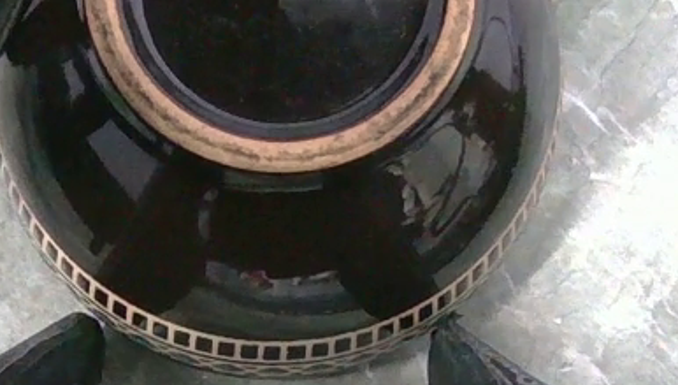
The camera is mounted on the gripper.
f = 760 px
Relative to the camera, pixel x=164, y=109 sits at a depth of 9.9 cm.
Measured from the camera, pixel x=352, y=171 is 10.6 cm away.
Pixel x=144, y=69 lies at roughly 10.0 cm from the camera.
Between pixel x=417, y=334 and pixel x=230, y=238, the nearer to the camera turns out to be pixel x=230, y=238.
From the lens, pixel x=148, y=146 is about 10.4 cm away.
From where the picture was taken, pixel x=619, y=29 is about 17.5 cm away.
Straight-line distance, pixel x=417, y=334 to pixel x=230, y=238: 4.1 cm.
